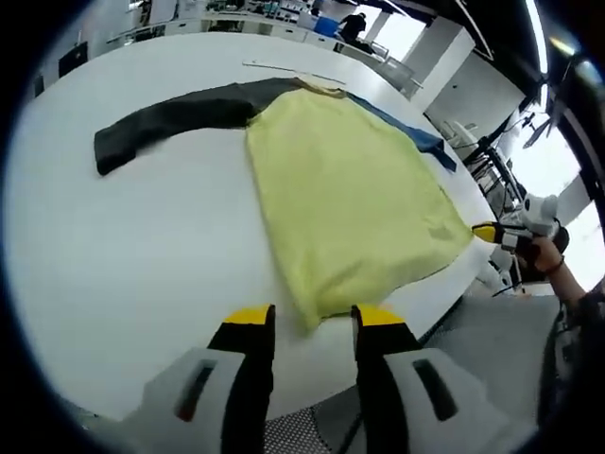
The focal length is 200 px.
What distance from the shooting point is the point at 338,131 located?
0.930 feet

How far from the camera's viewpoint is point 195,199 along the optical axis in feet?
0.520

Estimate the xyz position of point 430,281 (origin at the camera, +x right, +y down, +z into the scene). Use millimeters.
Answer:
(152, 75, 214)

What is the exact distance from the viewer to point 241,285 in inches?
5.54

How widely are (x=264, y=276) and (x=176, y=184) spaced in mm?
121

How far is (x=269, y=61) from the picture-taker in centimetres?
38.7

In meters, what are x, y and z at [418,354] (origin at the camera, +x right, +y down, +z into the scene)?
(0.040, 0.049, 0.055)

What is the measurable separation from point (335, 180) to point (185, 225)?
16.6 centimetres

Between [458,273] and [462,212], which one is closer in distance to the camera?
[458,273]

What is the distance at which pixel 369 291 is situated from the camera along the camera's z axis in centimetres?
17.4

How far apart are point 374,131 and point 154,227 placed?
0.366 meters

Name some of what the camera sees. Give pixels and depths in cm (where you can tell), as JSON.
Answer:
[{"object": "blue sleeve", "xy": [426, 142], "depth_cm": 43.2}, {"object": "dark sleeve", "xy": [161, 118], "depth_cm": 16.5}, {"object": "garment", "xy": [350, 203], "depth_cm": 21.9}, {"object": "white table", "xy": [113, 265]}]

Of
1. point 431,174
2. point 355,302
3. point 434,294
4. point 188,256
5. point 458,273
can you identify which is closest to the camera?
point 188,256

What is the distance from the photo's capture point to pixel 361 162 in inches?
10.47

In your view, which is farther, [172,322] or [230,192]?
[230,192]

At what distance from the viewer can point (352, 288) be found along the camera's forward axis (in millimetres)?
169

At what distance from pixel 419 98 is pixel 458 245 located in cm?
456.1

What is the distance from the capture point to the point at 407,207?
260mm
